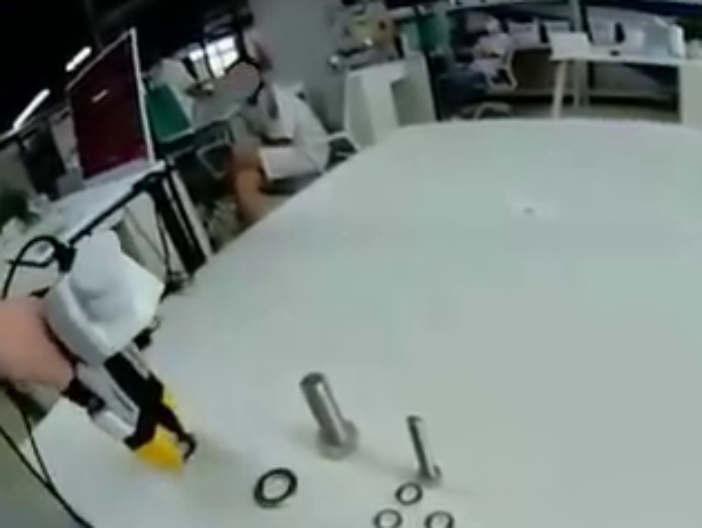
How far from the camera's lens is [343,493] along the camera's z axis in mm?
302

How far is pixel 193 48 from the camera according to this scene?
4.918 metres

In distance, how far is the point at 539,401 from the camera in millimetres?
325

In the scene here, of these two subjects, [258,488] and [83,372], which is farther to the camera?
[258,488]

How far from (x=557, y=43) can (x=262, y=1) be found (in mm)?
3694

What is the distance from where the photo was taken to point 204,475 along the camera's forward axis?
13.92 inches

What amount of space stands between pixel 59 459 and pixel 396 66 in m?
4.019

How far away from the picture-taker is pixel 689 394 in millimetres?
281

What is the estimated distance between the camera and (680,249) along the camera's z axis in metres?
0.451

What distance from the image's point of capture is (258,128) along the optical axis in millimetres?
2586

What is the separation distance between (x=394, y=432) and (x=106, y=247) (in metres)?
0.249

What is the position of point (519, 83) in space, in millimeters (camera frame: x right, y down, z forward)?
(1592, -1852, 4254)

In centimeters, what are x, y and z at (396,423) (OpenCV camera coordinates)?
(3.5, 12.2, 34.7)

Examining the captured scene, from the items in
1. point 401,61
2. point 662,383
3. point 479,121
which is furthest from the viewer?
point 401,61

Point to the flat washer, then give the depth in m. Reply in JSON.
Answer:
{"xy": [276, 486], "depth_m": 0.323}

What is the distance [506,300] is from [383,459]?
213mm

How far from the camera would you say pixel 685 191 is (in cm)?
57.7

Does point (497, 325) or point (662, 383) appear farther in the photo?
point (497, 325)
